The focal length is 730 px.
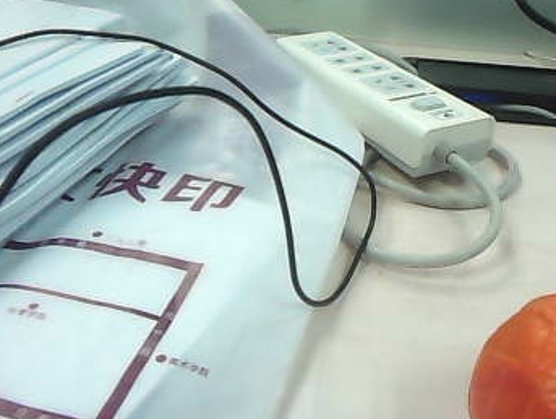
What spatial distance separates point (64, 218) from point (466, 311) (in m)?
0.196

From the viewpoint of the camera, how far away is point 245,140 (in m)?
0.420

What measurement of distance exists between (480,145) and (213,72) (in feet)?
0.560

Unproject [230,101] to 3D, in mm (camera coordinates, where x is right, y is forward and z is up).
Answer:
(-27, 432, 63)

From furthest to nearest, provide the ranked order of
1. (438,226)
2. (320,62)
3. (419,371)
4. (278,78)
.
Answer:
1. (320,62)
2. (278,78)
3. (438,226)
4. (419,371)

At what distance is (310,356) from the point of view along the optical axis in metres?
0.328

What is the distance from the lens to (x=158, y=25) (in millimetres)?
484

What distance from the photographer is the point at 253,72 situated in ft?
1.479

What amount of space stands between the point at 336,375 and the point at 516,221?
0.532 feet

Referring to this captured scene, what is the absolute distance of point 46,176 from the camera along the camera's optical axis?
1.165ft

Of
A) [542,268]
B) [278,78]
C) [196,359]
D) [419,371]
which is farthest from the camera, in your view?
[278,78]

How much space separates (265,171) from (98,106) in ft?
0.297

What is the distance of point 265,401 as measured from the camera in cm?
29.9

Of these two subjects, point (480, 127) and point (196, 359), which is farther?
point (480, 127)

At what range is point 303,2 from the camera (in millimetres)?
657

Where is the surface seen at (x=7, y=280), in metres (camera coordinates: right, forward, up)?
(-0.112, 0.328, -0.029)

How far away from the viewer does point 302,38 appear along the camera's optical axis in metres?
0.563

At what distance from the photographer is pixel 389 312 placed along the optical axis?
35.1 centimetres

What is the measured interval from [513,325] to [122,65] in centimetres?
24.4

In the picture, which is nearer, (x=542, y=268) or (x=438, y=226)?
(x=542, y=268)

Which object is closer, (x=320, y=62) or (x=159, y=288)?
(x=159, y=288)

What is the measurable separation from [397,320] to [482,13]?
38.6 centimetres

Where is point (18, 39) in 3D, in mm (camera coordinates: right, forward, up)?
(-137, 411, 91)
